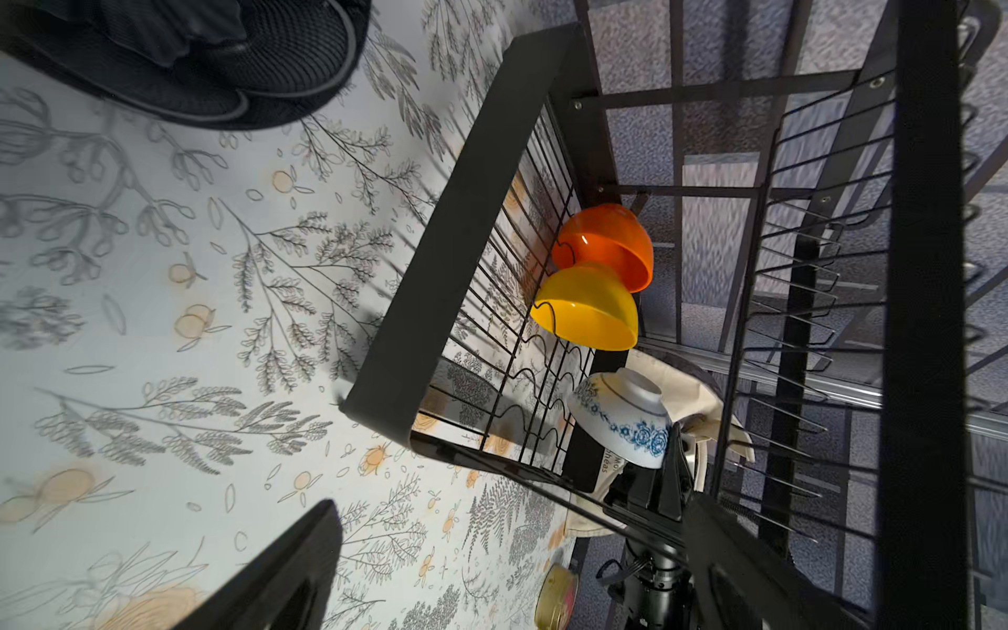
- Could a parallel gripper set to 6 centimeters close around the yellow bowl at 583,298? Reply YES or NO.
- NO
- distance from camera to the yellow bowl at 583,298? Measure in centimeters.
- 31.4 centimeters
